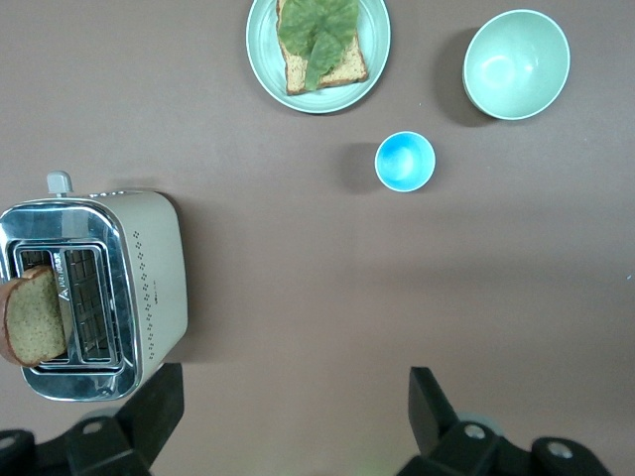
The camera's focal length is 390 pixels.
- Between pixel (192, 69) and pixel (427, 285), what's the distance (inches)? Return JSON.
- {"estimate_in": 18.9}
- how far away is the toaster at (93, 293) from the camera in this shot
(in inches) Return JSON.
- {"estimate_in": 18.3}
